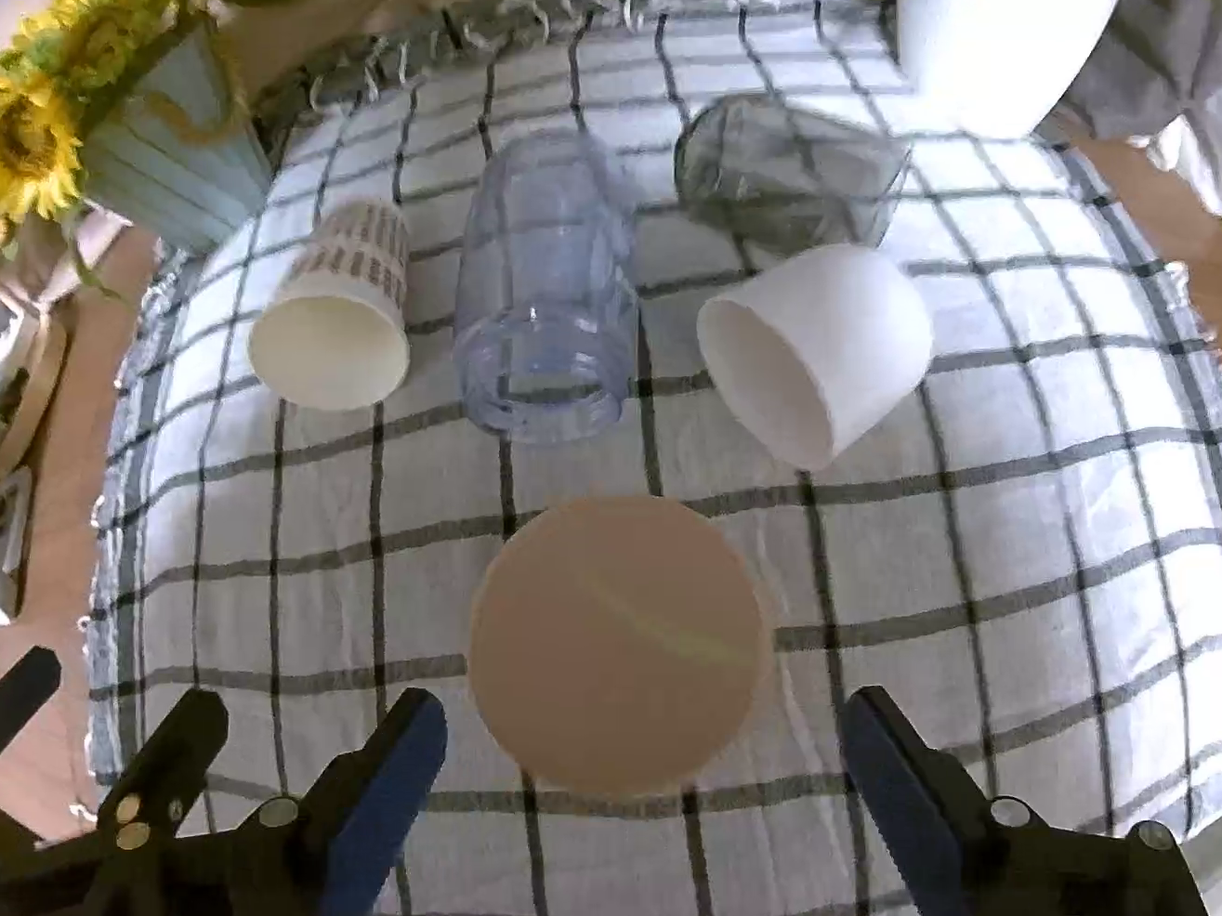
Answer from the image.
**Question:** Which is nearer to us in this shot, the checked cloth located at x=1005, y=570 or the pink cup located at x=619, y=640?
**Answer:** the pink cup

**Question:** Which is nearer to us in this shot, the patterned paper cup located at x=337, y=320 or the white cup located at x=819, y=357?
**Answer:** the white cup

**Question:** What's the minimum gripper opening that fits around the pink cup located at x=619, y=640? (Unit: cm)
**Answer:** 5.6 centimetres

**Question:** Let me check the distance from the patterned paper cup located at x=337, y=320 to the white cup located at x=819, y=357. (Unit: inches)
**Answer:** 7.0 inches

